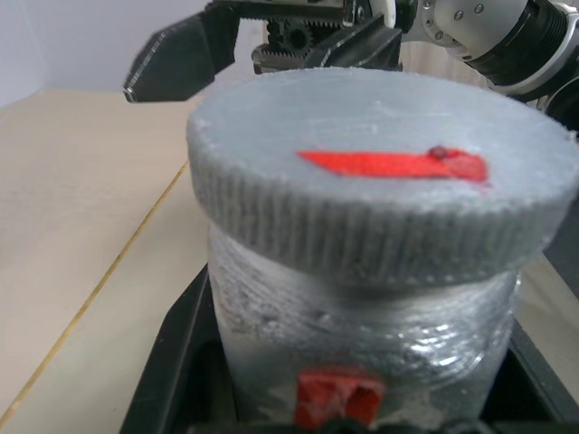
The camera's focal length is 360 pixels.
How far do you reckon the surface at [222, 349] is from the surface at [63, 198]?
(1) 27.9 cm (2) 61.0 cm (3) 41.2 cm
3

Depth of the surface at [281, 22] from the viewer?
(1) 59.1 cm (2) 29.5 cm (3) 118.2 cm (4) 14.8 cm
4

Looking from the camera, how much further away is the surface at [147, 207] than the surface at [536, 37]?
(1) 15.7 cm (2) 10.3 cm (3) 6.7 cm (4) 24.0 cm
1

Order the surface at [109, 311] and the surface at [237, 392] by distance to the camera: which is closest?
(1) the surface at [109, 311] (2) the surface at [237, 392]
2

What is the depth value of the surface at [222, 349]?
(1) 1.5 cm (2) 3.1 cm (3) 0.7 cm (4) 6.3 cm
4

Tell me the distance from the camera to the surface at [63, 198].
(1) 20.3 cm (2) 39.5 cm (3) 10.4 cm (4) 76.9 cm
2

